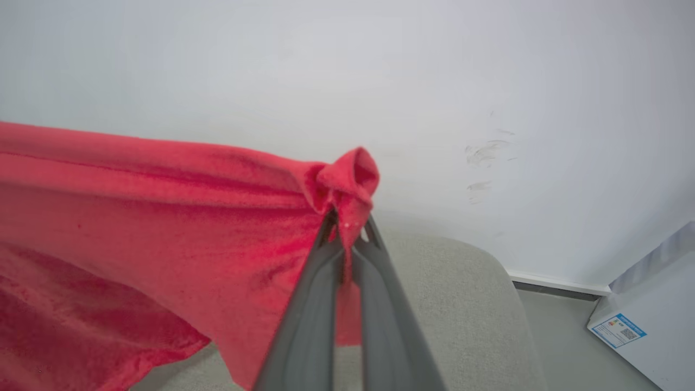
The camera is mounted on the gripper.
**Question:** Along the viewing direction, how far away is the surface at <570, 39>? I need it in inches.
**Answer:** It's roughly 16.2 in from the lens.

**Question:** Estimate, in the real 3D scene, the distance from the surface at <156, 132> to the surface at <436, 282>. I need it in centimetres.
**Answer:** Somewhere around 74.1 cm.

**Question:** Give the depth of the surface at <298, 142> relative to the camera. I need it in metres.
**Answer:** I'd say 0.622 m.

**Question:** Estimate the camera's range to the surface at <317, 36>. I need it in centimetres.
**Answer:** It's roughly 47.2 cm from the lens.

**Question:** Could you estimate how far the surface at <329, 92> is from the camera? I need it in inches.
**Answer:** Roughly 21.1 in.

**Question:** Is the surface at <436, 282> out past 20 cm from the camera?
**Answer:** Yep.

